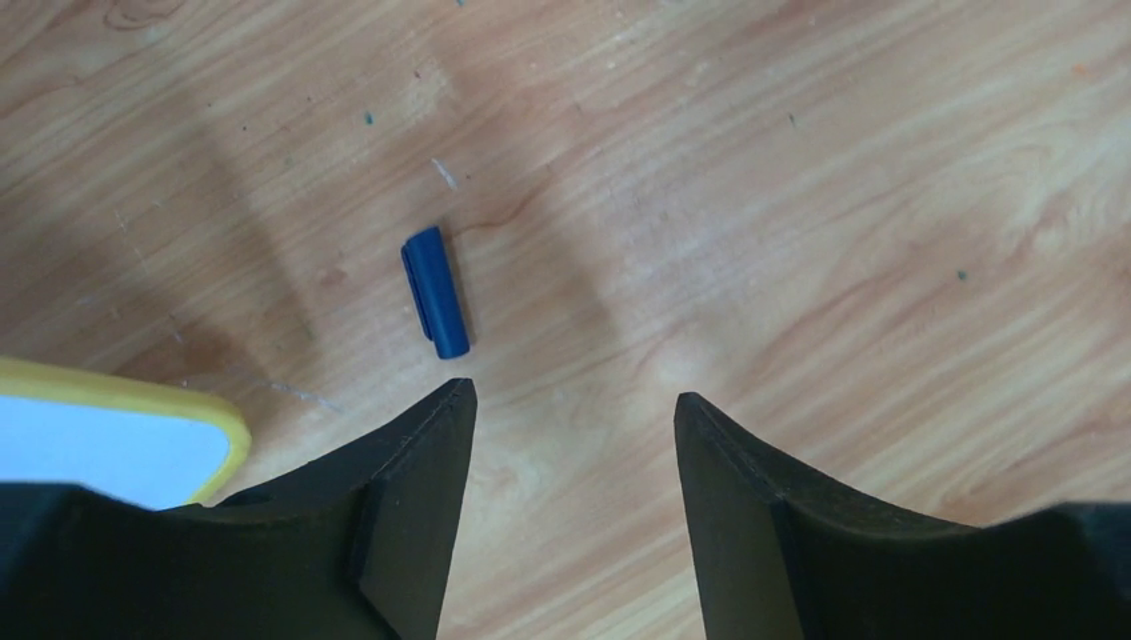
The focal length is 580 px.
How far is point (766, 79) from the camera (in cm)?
18.2
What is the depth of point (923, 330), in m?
0.201
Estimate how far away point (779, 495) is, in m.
0.078
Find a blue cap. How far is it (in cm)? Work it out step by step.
Pixel: (422, 252)
Opposite edges: (418, 233), (450, 358)
Apparent span = √((450 - 418)² + (358 - 233)²) = 129 px
Actual span ≈ 4.1 cm
Depth = focal length · actual span / apparent span = 580 · 4.1 / 129 = 18.4 cm
